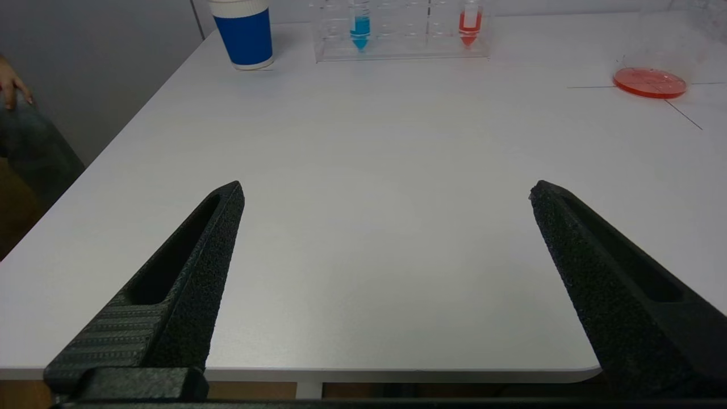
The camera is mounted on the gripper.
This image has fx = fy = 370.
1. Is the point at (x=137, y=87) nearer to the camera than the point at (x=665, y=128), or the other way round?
the point at (x=665, y=128)
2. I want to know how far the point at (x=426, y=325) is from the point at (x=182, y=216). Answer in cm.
21.0 cm
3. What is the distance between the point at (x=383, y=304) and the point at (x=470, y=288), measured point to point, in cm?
5.8 cm
